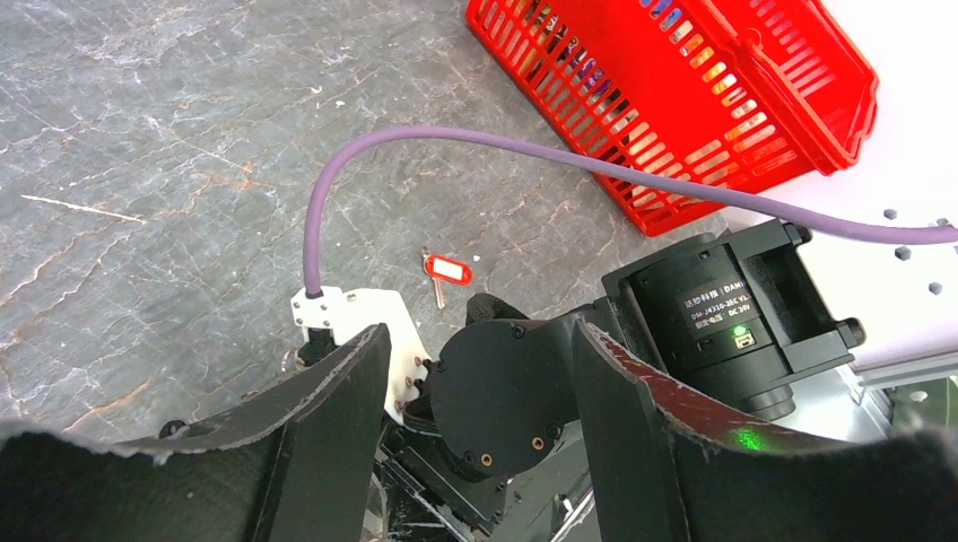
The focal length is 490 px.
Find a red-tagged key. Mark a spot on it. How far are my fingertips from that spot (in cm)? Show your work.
Where the fingertips would meet: pixel (481, 333), depth ≈ 14.9 cm
Red-tagged key: pixel (447, 270), depth ≈ 46.1 cm
Ahead = object depth - fingertip depth = 46.1 - 14.9 = 31.2 cm
Right of the fingertips ≈ -3.5 cm
Down from the fingertips ≈ -2.0 cm
Total distance = sqrt(ahead^2 + right^2 + down^2) = sqrt(31.2^2 + (-3.5)^2 + (-2.0)^2) = 31.5 cm
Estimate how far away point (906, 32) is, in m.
0.59
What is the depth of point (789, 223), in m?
0.21
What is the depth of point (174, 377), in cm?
32.2
